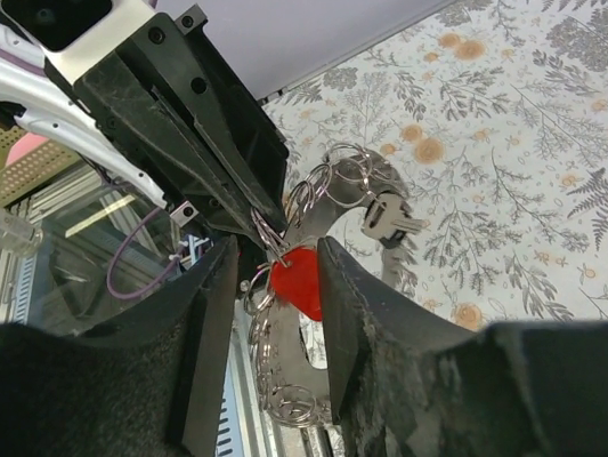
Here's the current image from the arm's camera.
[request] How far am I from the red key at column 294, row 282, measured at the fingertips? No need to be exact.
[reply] 3 centimetres
